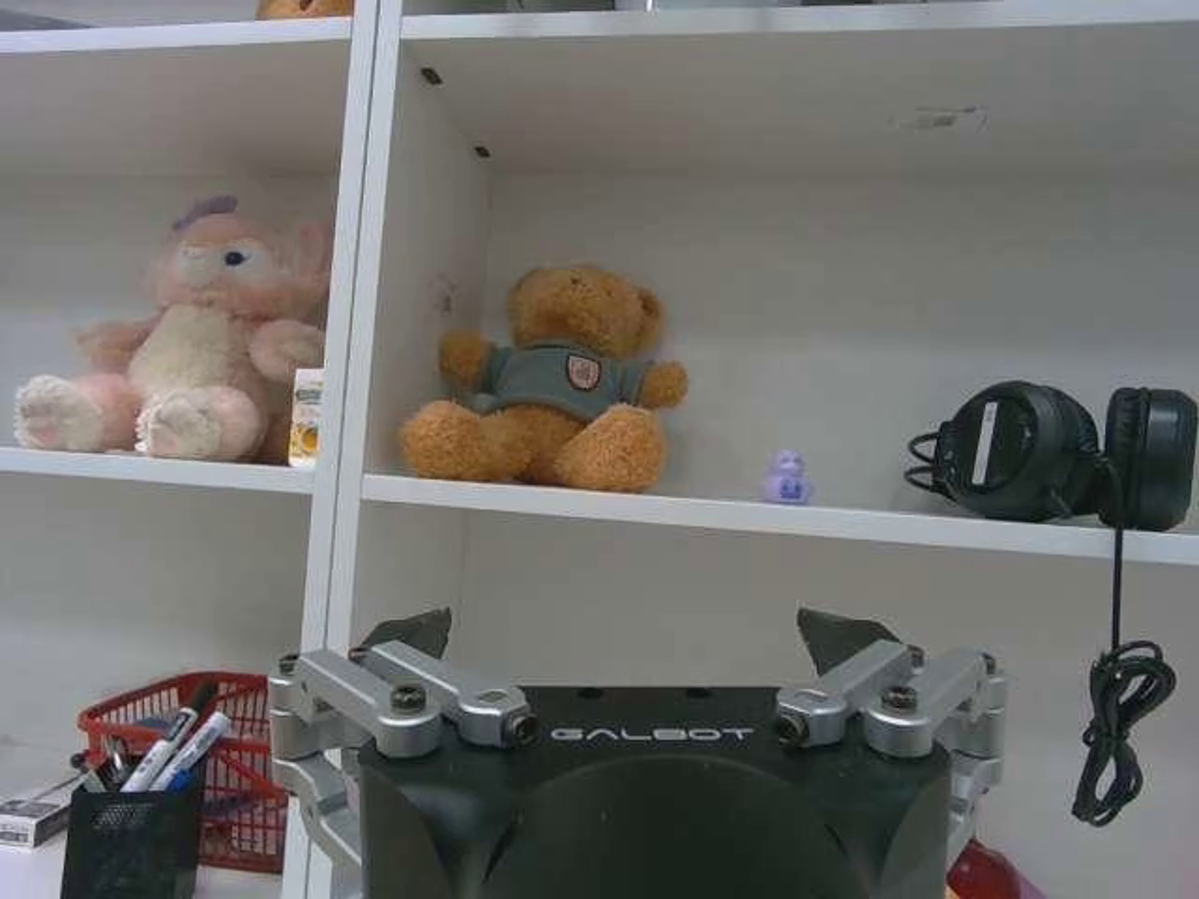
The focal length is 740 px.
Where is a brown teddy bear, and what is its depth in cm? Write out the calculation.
Position in the image: (564, 416)
Endpoints: (440, 366), (687, 385)
Size in pixels = √((687 - 440)² + (385 - 366)²) = 248 px
Actual size ≈ 22.2 cm
Distance from the camera = focal length · actual size / size in pixels = 740 · 22.2 / 248 = 66.2 cm
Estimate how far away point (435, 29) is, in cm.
53.6
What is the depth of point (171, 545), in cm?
81.5
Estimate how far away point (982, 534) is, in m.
0.463
